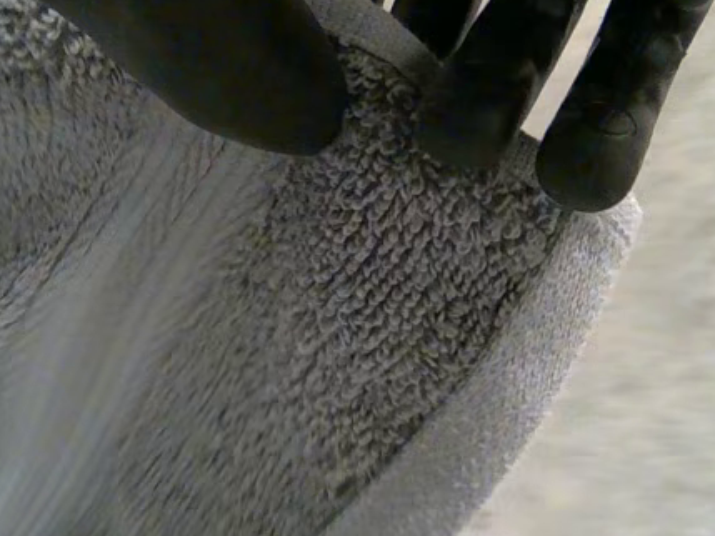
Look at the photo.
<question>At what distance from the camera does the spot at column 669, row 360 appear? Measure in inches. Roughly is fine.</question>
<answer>25 in.</answer>
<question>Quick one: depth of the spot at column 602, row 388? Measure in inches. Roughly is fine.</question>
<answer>27 in.</answer>
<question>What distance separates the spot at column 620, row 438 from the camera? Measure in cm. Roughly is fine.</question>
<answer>66 cm.</answer>
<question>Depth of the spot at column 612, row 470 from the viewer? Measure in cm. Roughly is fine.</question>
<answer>66 cm.</answer>
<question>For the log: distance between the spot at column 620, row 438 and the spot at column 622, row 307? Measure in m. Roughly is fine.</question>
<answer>0.13 m.</answer>
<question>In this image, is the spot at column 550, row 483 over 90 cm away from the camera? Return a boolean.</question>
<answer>False</answer>
